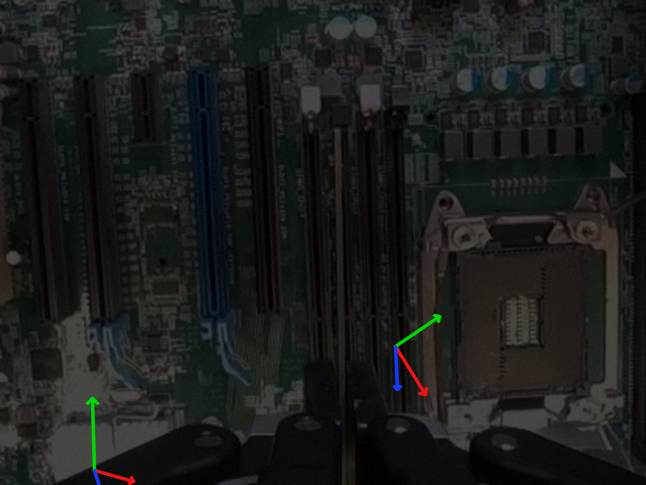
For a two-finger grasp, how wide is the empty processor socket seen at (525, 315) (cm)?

5 cm.

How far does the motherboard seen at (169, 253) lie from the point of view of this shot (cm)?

23 cm.

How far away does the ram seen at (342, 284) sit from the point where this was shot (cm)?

23 cm.

